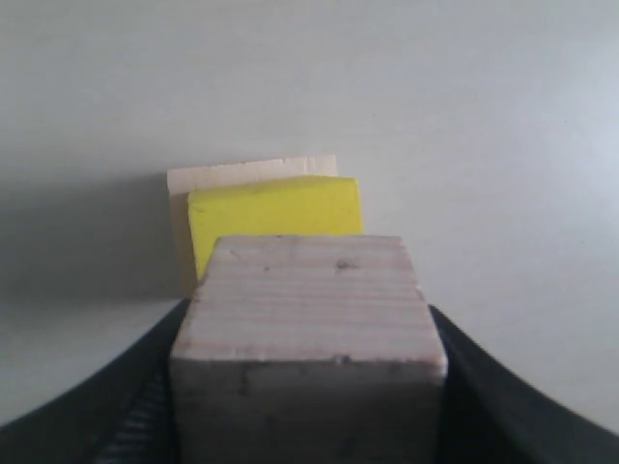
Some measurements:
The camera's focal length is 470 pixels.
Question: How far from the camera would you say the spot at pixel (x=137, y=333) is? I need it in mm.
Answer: 290 mm.

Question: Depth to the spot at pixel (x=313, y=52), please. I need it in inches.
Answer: 11.9 in.

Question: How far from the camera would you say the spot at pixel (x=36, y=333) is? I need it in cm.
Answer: 27.6 cm.

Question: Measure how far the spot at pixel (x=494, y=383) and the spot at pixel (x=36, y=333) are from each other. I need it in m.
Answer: 0.276 m.

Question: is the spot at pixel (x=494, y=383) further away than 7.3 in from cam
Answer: No.

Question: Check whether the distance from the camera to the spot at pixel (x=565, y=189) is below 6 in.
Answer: No.

